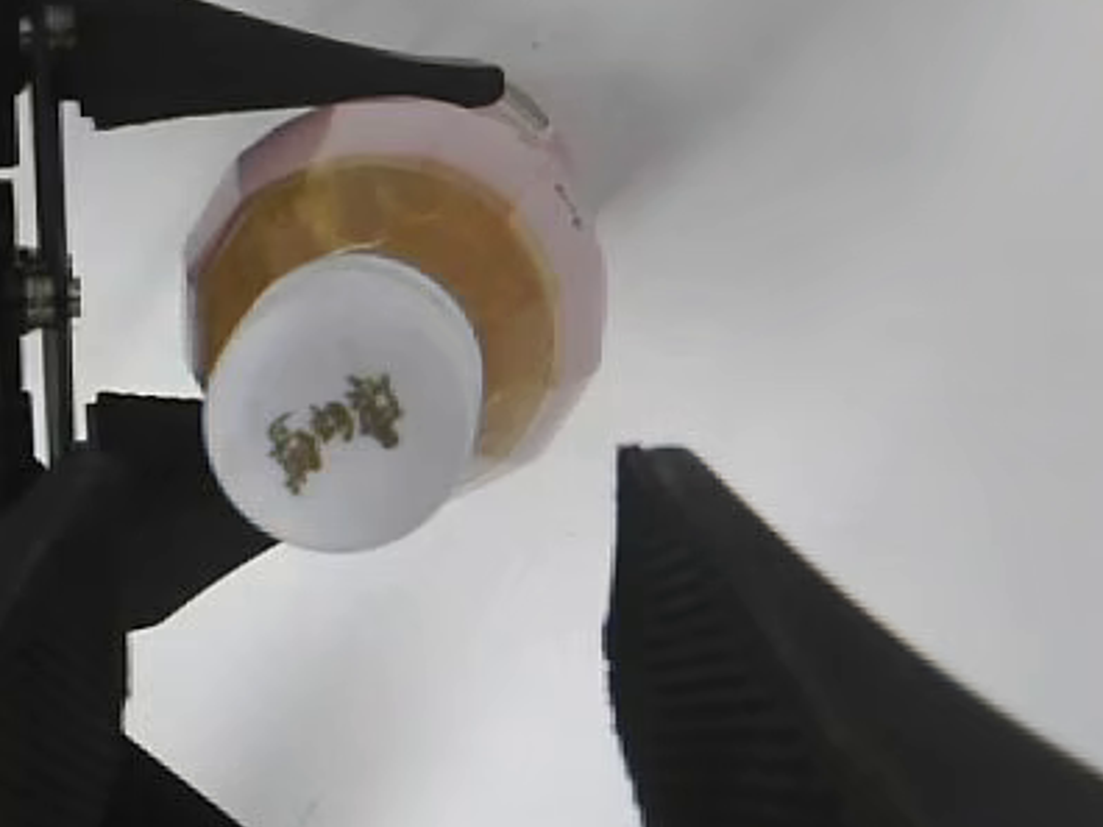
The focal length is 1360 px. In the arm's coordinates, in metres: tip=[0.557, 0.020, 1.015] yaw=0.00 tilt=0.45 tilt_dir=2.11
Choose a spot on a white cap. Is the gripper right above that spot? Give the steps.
White cap: at (341, 407)
Where the gripper would land: (440, 472)
Gap right in the picture ≈ -0.011 m
Gap up in the picture ≈ 0.008 m
Picture right, in the arm's axes = (cos(yaw), sin(yaw)) = (cos(0.00), sin(0.00)) = (1.000, 0.000)
Picture up, in the arm's axes = (-sin(yaw), cos(yaw)) = (0.000, 1.000)
Move = gap right · picture right + gap up · picture up = -0.011 · (1.000, 0.000) + 0.008 · (0.000, 1.000) = (-0.011, 0.008) m
Goal = tip + move = (0.557, 0.020) + (-0.011, 0.008) = (0.546, 0.028) m
Length of the move = √((-0.011)² + 0.008²) = 0.014 m
Lined up (within 0.02 m)? 0.014 < 0.02, so yes
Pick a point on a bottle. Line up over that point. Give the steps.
Bottle: at (391, 263)
Where the gripper would land: (440, 472)
Gap right in the picture ≈ -0.008 m
Gap up in the picture ≈ 0.024 m
Picture right, in the arm's axes = (cos(yaw), sin(yaw)) = (cos(0.00), sin(0.00)) = (1.000, 0.000)
Picture up, in the arm's axes = (-sin(yaw), cos(yaw)) = (0.000, 1.000)
Move = gap right · picture right + gap up · picture up = -0.008 · (1.000, 0.000) + 0.024 · (0.000, 1.000) = (-0.008, 0.024) m
Goal = tip + move = (0.557, 0.020) + (-0.008, 0.024) = (0.549, 0.044) m
Length of the move = √((-0.008)² + 0.024²) = 0.025 m
Lined up to begin with (within 0.02 m)? 0.025 ≥ 0.02, so no
